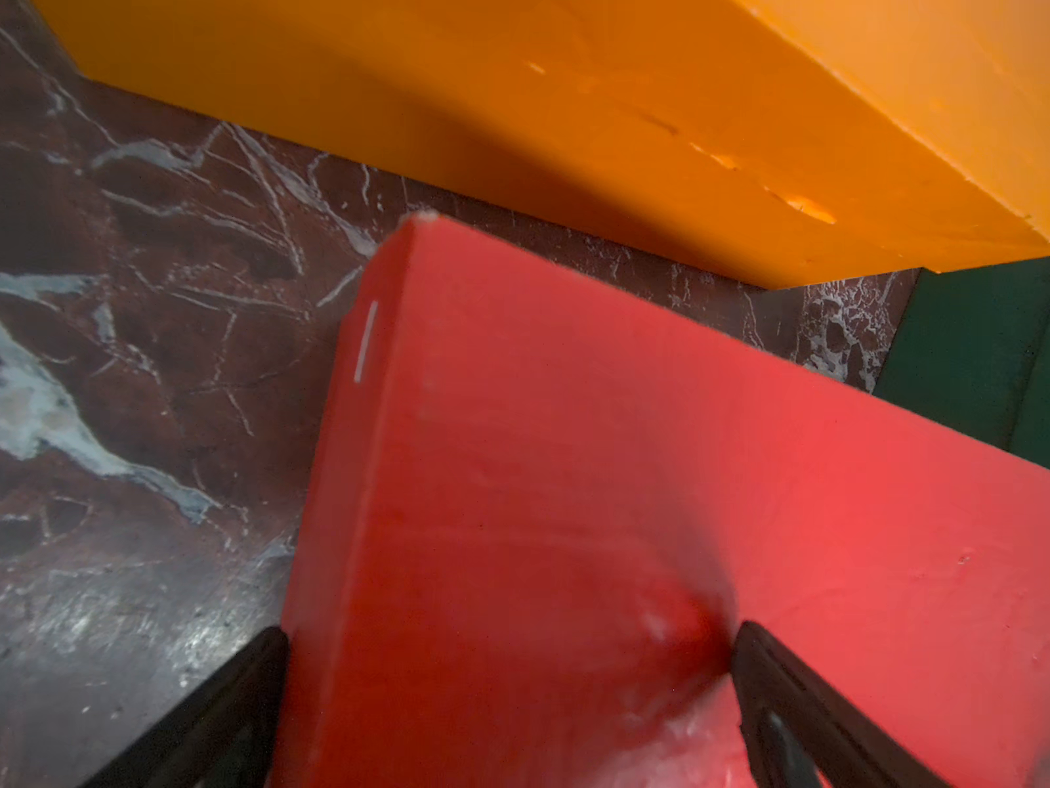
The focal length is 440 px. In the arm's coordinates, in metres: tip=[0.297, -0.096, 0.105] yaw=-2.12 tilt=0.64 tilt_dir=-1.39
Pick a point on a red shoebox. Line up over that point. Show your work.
Red shoebox: pixel (774, 494)
Going straight down, the gripper lands at: (509, 642)
Gap right in the image ≈ 0.056 m
Gap up in the image ≈ 0.029 m
Image right, in the arm's axes = (cos(yaw), sin(yaw)) = (cos(-2.12), sin(-2.12)) = (-0.522, -0.853)
Image up, in the arm's axes = (-sin(yaw), cos(yaw)) = (0.853, -0.522)
Move = gap right · image right + gap up · image up = 0.056 · (-0.522, -0.853) + 0.029 · (0.853, -0.522) = (-0.004, -0.063) m
Goal = tip + move = (0.297, -0.096) + (-0.004, -0.063) = (0.293, -0.159) m
Distance to move = √((-0.004)² + (-0.063)²) = 0.063 m
Lined up before the move (within 0.02 m)? 0.063 ≥ 0.02, so no
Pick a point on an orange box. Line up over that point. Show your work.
Orange box: pixel (787, 143)
Going straight down, the gripper lands at: (509, 642)
Gap right in the image ≈ 0.085 m
Gap up in the image ≈ 0.113 m
Image right, in the arm's axes = (cos(yaw), sin(yaw)) = (cos(-2.12), sin(-2.12)) = (-0.522, -0.853)
Image up, in the arm's axes = (-sin(yaw), cos(yaw)) = (0.853, -0.522)
Move = gap right · image right + gap up · image up = 0.085 · (-0.522, -0.853) + 0.113 · (0.853, -0.522) = (0.052, -0.131) m
Goal = tip + move = (0.297, -0.096) + (0.052, -0.131) = (0.349, -0.227) m
Distance to move = √(0.052² + (-0.131)²) = 0.141 m
Lined up before the move (within 0.02 m)? 0.141 ≥ 0.02, so no
